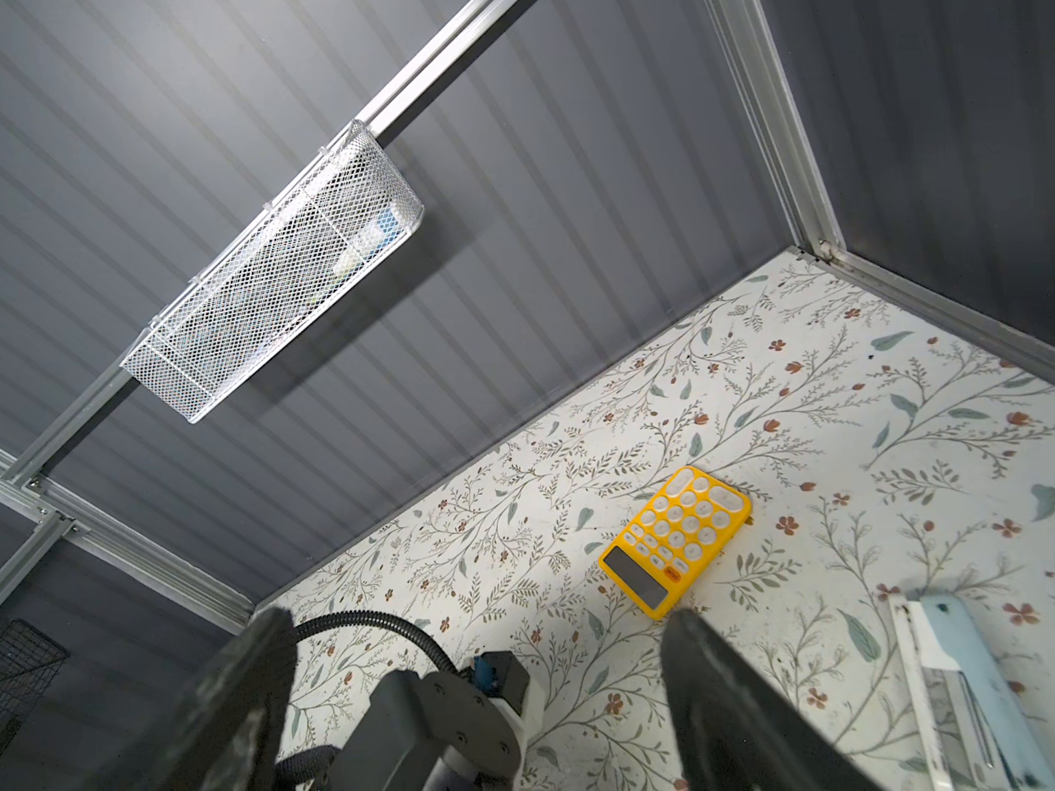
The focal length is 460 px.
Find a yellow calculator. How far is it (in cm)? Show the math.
Position in the image: (674, 537)
Endpoints: (626, 592), (721, 482)
Size in pixels = √((721 − 626)² + (592 − 482)²) = 145 px
Actual size ≈ 13.8 cm
Depth = focal length × actual size / size in pixels = 460 × 13.8 / 145 = 43.8 cm
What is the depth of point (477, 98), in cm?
54.6
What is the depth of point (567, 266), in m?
0.65
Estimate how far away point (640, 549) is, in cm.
45.9
